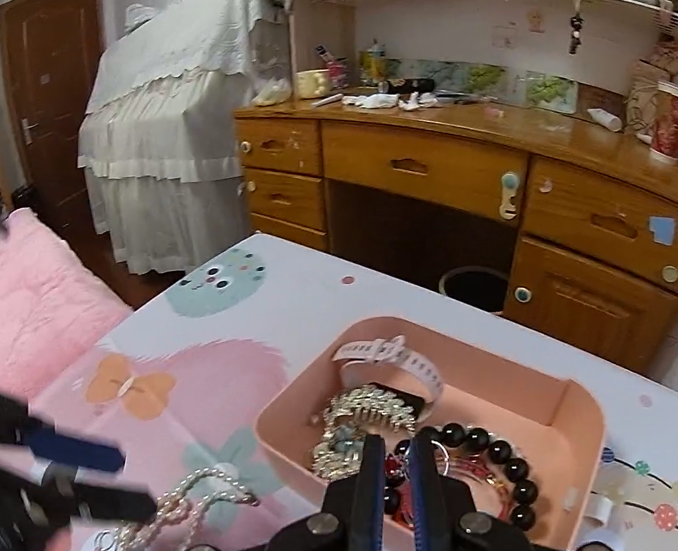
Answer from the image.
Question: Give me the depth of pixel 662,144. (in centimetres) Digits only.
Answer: 57.0

